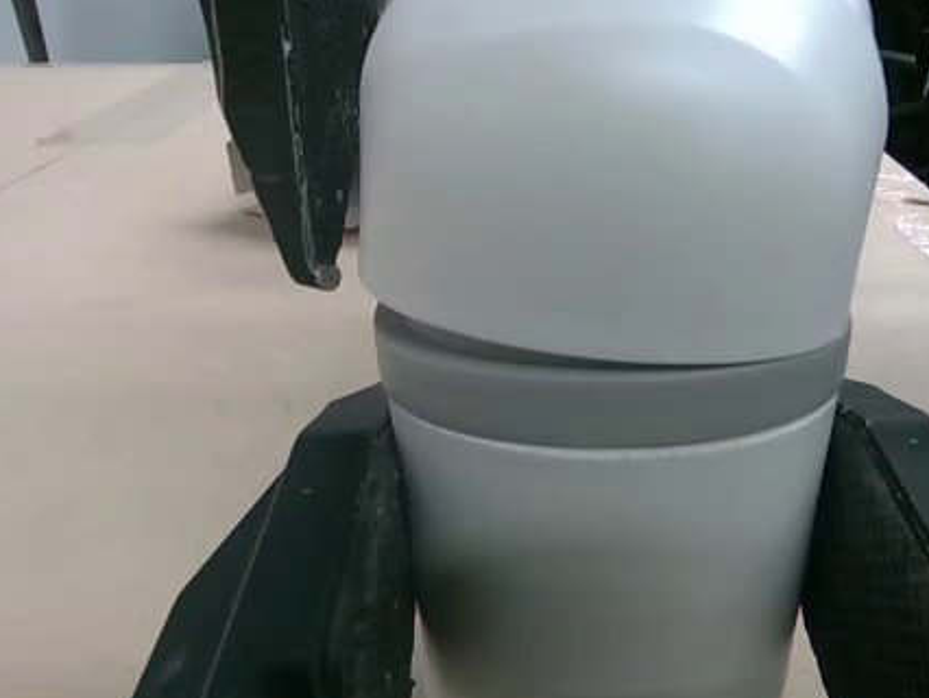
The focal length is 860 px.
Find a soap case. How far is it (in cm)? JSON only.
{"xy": [618, 260], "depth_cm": 6.3}
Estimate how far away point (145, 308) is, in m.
0.249
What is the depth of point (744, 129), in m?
0.062
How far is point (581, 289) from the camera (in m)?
0.064
